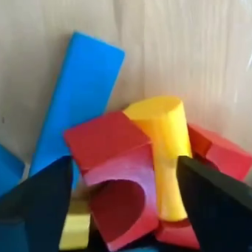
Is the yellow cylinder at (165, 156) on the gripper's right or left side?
Right.
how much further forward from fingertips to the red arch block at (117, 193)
0.013 m.
